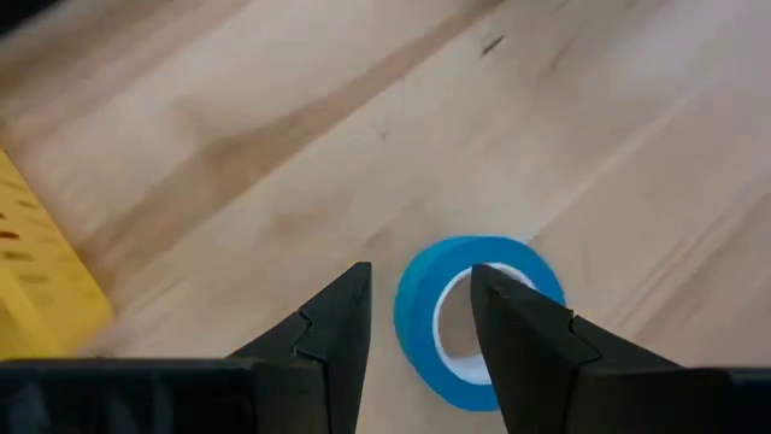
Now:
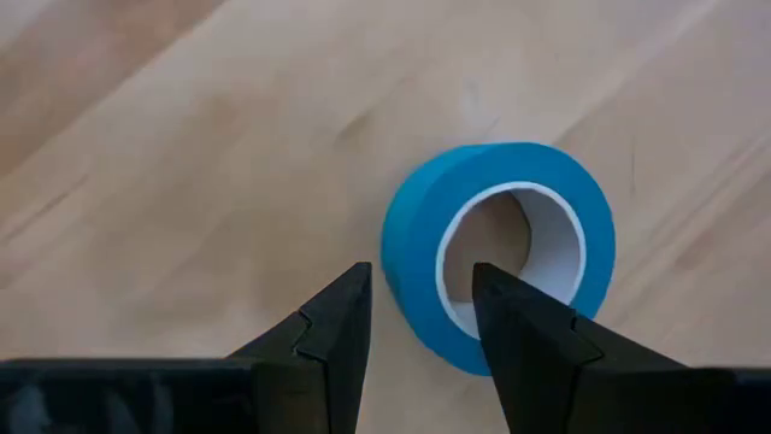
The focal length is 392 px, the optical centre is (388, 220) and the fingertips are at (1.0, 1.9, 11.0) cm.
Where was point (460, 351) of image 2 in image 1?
[459, 394]
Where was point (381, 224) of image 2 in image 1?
[393, 299]
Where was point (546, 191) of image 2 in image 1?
[514, 270]
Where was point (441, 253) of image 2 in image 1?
[437, 313]
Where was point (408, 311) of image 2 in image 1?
[414, 360]
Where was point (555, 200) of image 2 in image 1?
[521, 278]
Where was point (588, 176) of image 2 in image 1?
[546, 266]
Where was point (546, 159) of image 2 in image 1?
[514, 249]
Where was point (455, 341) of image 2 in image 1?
[455, 385]
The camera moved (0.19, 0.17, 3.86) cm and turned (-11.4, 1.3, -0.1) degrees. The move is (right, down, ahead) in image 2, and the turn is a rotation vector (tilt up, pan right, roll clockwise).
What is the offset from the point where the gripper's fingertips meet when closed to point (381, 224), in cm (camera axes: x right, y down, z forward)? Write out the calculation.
Match in image 1: (393, 299)
Lens distortion: small
With the camera's turn undone = (393, 299) rotated by (11.4, -1.3, 0.1) degrees = (384, 220)
Shift in y = 220 - 224 = -4 px, too small to triangulate
Estimated depth: about 10.9 cm
Right of the camera = (x - centre x) * depth / focal length = (381 - 388) * 10.9 / 392 = -0.2 cm
Down from the camera = (y - centre y) * depth / focal length = (224 - 220) * 10.9 / 392 = 0.1 cm
From the fingertips = (right, down, depth) - fingertips = (-0.2, 0.1, 10.9) - (1.0, 1.9, 11.0) = (-1.2, -1.8, -0.1) cm
Would the fingertips close on that exact spot? maybe
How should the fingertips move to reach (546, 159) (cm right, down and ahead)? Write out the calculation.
Match in image 1: (514, 249)
Lens distortion: small
With the camera's turn undone = (514, 249) rotated by (11.4, -1.3, 0.1) degrees = (505, 171)
Shift in x = 505 - 546 = -41 px
Pixels from centre = 505 - 388 = 117 px
Depth = (focal length * move right - pixels from centre * move ahead) / shift = (392 * 0.19 - 117 * 3.86) / (-41) = (74.48 - 451.62) / (-41) = -377.14 / (-41) = 9.2 cm
Right of the camera = (x - centre x) * depth / focal length = (546 - 388) * 9.2 / 392 = 3.7 cm
Down from the camera = (y - centre y) * depth / focal length = (159 - 220) * 9.2 / 392 = -1.4 cm
From the fingertips = (right, down, depth) - fingertips = (3.7, -1.4, 9.2) - (1.0, 1.9, 11.0) = (2.7, -3.3, -1.8) cm
Would the fingertips close on that exact spot? no
